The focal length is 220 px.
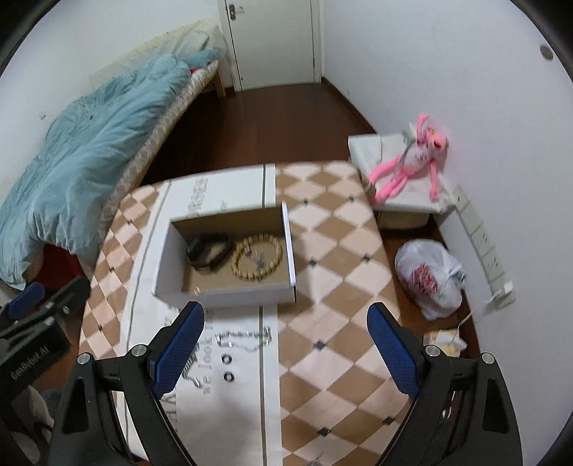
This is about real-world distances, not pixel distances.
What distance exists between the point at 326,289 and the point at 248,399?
7.29 inches

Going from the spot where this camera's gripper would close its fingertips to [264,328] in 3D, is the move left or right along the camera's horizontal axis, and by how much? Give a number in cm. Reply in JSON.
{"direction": "left", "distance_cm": 2.9}

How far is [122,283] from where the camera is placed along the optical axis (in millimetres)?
324

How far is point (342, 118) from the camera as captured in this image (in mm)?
1427

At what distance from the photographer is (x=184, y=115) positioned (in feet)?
5.617

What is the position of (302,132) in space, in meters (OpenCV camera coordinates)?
(0.113, -0.738, 1.330)

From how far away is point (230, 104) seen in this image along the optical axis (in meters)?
1.726

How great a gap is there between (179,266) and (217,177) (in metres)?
0.225

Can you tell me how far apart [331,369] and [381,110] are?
128.8cm

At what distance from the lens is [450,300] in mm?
554

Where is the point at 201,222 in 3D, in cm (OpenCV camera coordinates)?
(-12.4, -3.2, 31.0)

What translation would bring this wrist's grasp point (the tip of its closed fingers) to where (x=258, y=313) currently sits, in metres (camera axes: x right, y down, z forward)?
(-0.038, 0.058, 0.161)

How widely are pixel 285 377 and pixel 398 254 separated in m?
0.660

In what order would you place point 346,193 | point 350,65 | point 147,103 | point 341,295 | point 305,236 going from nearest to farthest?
1. point 341,295
2. point 305,236
3. point 346,193
4. point 147,103
5. point 350,65

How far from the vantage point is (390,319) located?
0.288 feet

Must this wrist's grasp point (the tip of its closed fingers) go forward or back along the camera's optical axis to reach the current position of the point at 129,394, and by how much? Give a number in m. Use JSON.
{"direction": "back", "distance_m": 0.086}

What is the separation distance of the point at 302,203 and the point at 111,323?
41.4 cm

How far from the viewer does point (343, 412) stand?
208 millimetres

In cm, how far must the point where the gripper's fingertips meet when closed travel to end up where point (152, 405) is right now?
9.6

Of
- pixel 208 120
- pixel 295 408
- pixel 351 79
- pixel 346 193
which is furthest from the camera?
pixel 208 120

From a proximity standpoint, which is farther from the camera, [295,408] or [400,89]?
[400,89]

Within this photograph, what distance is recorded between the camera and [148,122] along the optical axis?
23.83 inches

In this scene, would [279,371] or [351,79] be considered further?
[351,79]

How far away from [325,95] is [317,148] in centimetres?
96.5

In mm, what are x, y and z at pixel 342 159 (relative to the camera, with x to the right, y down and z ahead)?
(320, -476, 1157)

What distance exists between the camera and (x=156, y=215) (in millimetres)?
403

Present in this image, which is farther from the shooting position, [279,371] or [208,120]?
[208,120]
